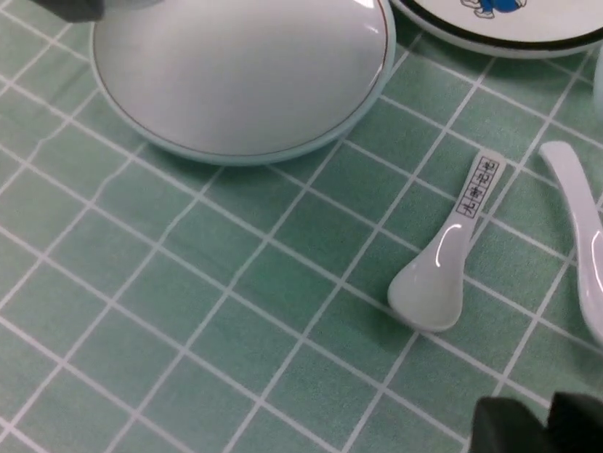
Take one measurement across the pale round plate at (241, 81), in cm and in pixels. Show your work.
Physical size ≈ 16.8 cm
Edge pixels: (99, 82), (384, 82)
Size in the image = 384 - 99 = 285 px
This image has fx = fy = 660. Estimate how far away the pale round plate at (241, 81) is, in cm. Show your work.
Distance = focal length · physical size / size in the image = 660 · 16.8 / 285 = 38.9 cm
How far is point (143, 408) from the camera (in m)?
0.332
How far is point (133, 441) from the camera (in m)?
0.326
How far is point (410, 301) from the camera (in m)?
0.334
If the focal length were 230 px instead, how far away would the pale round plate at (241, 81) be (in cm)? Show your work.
Distance = focal length · physical size / size in the image = 230 · 16.8 / 285 = 13.6 cm
